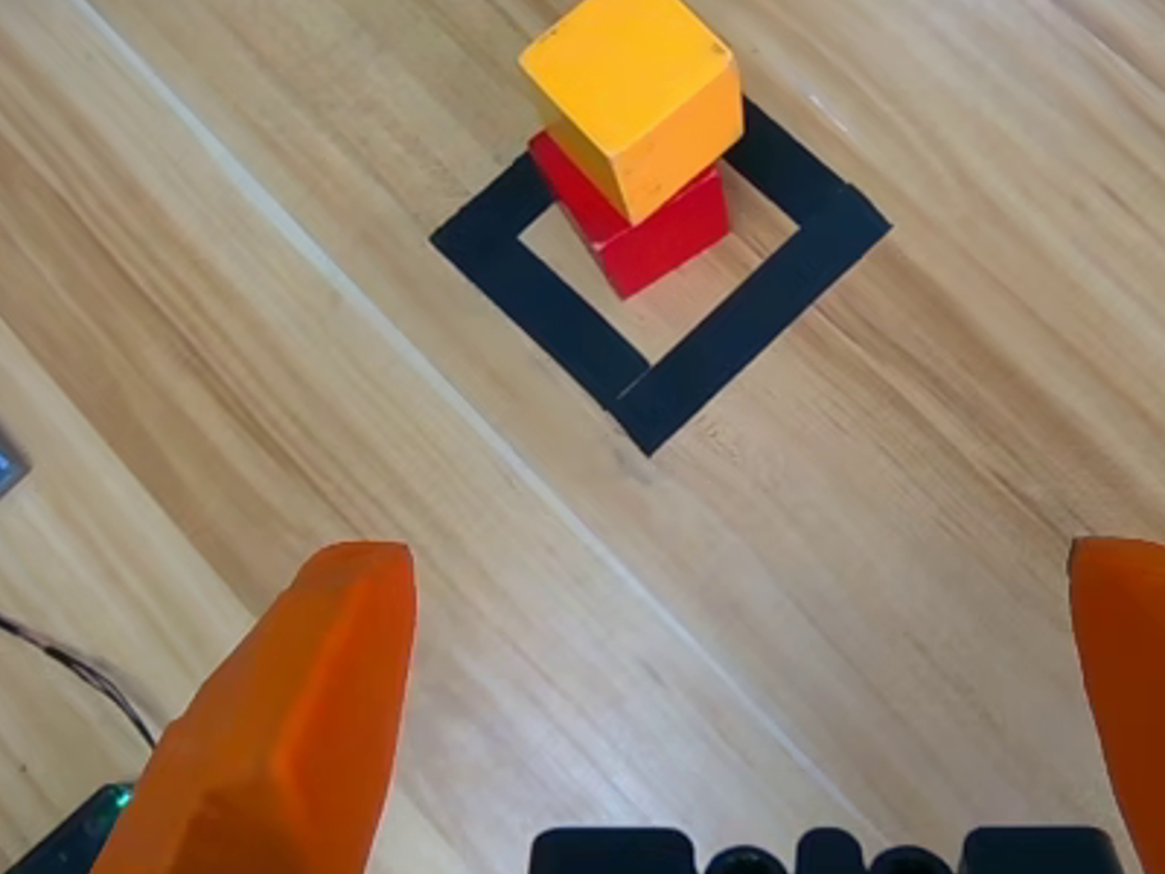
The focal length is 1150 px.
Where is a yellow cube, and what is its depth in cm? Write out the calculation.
Pixel: (636, 83)
Endpoints: (571, 11), (704, 169)
Size in the image = sqrt((704 - 571)**2 + (169 - 11)**2) = 207 px
True size ~ 5.0 cm
Distance from the camera = focal length * true size / size in the image = 1150 * 5.0 / 207 = 27.8 cm
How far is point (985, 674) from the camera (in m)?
0.32
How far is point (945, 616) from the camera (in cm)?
32.5
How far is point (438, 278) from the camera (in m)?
0.36
